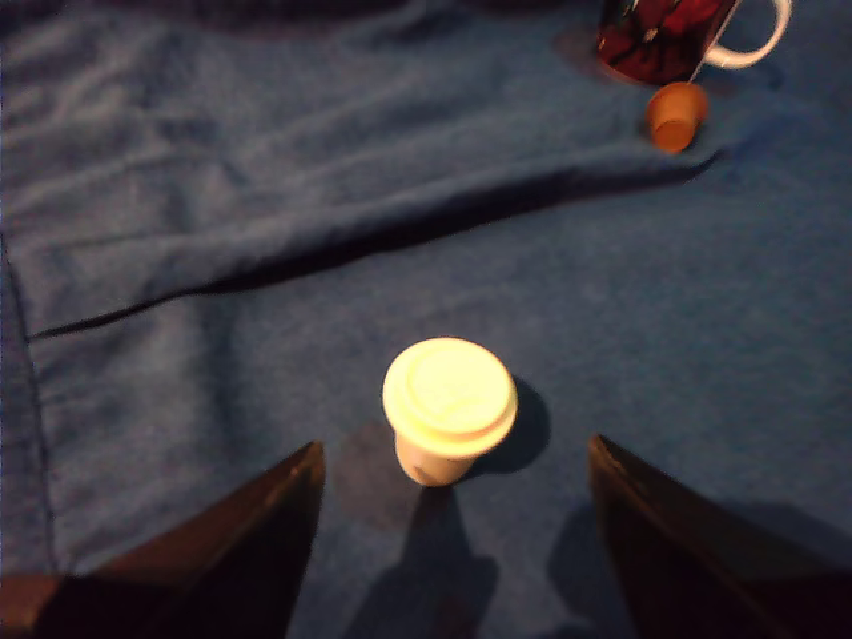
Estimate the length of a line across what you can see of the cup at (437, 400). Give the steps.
Physical span ≈ 3.4 cm
Endpoints: (398, 357), (484, 452)
Span in pixels = √((484 - 398)² + (452 - 357)²) = 128 px
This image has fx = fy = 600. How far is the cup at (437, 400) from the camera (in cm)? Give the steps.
Depth = focal length · physical span / span in pixels = 600 · 3.4 / 128 = 15.9 cm
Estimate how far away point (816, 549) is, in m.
0.188
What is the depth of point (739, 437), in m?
0.211
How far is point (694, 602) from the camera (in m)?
0.084
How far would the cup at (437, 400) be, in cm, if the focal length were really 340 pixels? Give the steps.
Depth = focal length · physical span / span in pixels = 340 · 3.4 / 128 = 9.0 cm
